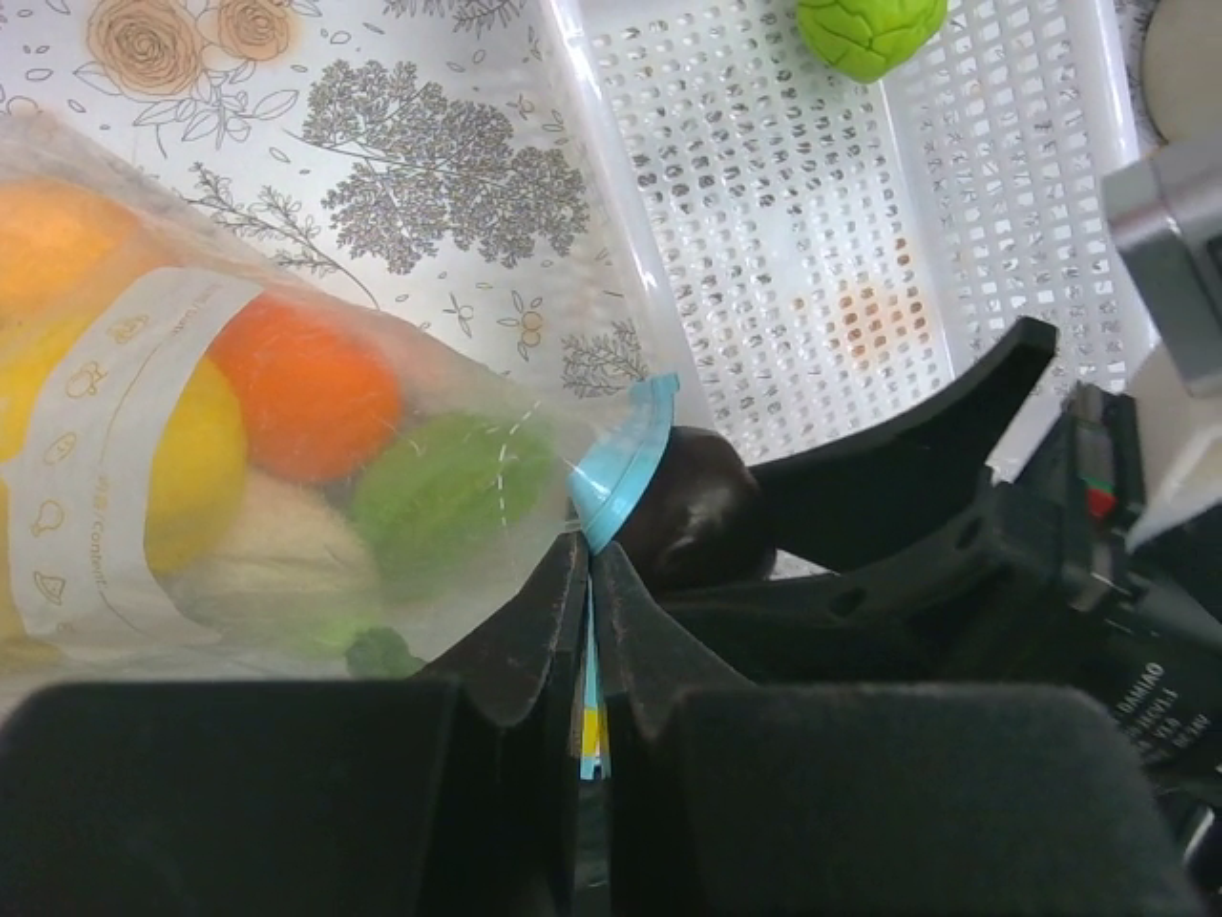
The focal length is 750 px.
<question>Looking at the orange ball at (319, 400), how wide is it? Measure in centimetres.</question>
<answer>Approx. 6.6 cm.</answer>
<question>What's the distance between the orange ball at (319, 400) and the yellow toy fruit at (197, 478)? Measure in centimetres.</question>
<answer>Approx. 4.6 cm.</answer>
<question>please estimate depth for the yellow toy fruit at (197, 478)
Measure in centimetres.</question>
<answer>Approx. 24.3 cm.</answer>
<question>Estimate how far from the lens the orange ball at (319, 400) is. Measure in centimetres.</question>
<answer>Approx. 25.9 cm.</answer>
